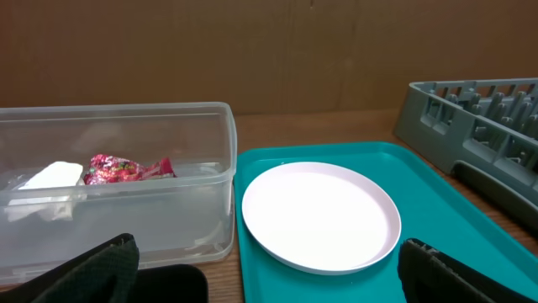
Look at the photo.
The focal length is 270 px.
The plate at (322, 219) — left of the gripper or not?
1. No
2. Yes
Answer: 1
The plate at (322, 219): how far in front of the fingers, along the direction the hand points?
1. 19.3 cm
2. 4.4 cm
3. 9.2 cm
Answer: 1
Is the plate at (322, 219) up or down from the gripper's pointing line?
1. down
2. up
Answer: 1
